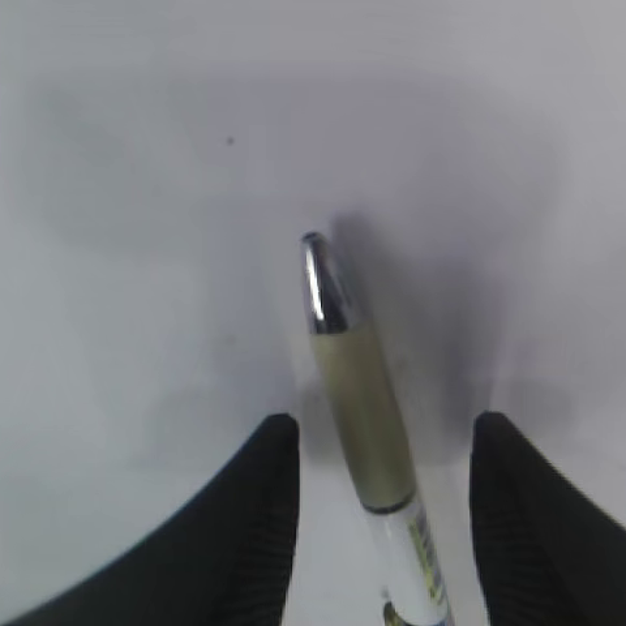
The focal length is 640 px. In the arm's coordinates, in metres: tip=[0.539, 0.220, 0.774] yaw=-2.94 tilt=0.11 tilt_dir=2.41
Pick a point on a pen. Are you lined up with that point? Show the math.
Pen: pixel (348, 378)
Spot straight below the gripper: (386, 461)
Gap right in the image ≈ -0.007 m
Gap up in the image ≈ 0.020 m
Image right, in the arm's axes = (cos(yaw), sin(yaw)) = (cos(-2.94), sin(-2.94)) = (-0.980, -0.200)
Image up, in the arm's axes = (-sin(yaw), cos(yaw)) = (0.200, -0.980)
Move = gap right · image right + gap up · image up = -0.007 · (-0.980, -0.200) + 0.020 · (0.200, -0.980) = (0.011, -0.018) m
Target = tip + move = (0.539, 0.220) + (0.011, -0.018) = (0.550, 0.202) m
Distance to move = √(0.011² + (-0.018)²) = 0.021 m
Lined up (within 0.02 m)? 0.021 ≥ 0.02, so no
